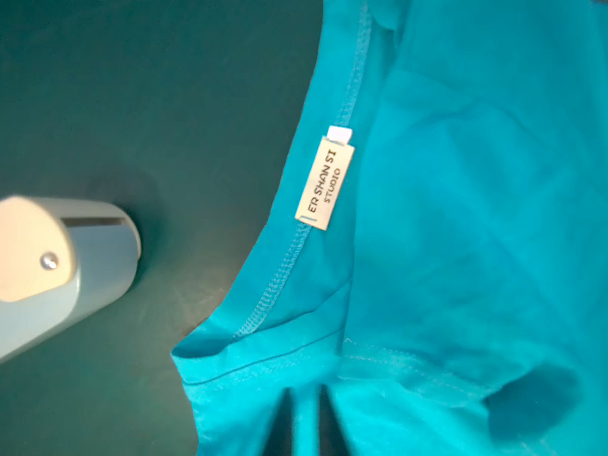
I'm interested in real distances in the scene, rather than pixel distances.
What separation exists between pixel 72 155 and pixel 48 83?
36mm

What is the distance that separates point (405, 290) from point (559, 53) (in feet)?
0.362

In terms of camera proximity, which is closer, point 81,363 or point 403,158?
point 403,158

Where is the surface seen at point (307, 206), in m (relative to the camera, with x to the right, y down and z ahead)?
(0.002, -0.009, 0.119)

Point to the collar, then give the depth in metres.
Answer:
[279,276], 0.120 metres

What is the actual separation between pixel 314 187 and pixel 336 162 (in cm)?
1.5

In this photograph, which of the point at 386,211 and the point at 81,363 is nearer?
the point at 386,211

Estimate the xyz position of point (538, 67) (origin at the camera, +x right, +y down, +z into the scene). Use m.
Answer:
(0.098, -0.062, 0.107)

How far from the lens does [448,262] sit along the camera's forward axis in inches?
4.38

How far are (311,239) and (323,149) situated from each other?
0.039m

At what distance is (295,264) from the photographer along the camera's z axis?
0.119 meters

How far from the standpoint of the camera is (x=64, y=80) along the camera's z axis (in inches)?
5.27

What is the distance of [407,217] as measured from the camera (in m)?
0.112

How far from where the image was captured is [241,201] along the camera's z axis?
12.9cm

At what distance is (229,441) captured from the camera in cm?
13.1

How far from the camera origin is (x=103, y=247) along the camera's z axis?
0.369 ft

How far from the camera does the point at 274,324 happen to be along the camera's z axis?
12.2cm

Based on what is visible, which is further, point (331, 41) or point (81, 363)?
point (81, 363)
